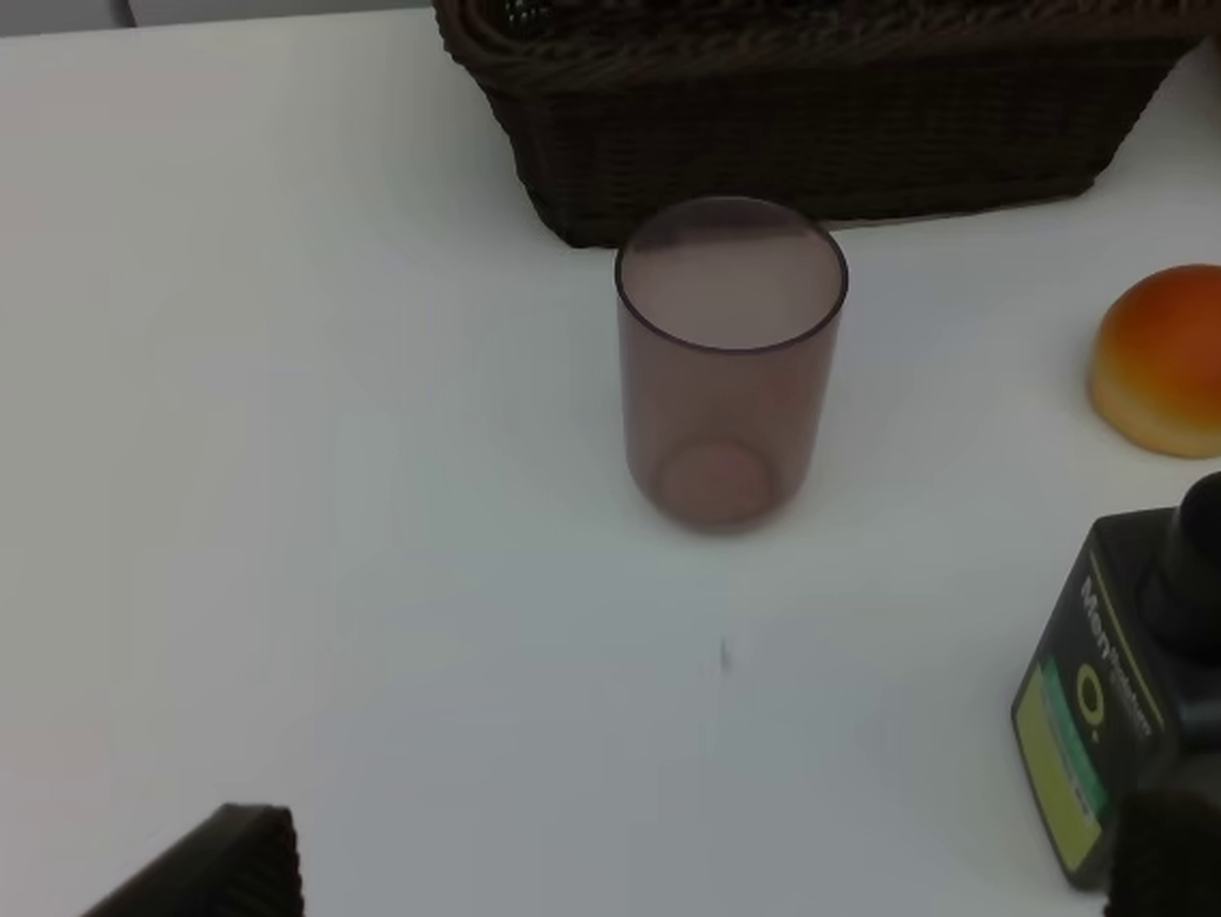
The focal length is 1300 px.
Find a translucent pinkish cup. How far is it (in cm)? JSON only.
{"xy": [733, 354], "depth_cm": 35.3}
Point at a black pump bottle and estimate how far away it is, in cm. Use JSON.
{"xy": [1172, 686], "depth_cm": 28.2}
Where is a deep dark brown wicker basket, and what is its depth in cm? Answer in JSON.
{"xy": [830, 129], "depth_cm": 47.9}
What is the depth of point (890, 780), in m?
0.38
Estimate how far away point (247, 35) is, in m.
0.61
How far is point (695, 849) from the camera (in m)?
0.36
